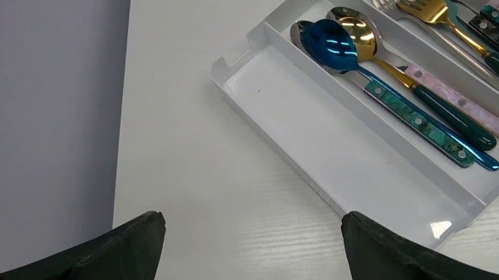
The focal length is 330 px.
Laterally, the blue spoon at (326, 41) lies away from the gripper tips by 6.5 cm right.
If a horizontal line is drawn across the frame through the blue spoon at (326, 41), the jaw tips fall below it.
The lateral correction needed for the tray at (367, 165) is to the right.
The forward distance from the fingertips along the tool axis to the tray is 11.7 cm.
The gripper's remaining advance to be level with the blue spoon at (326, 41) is 21.3 cm.
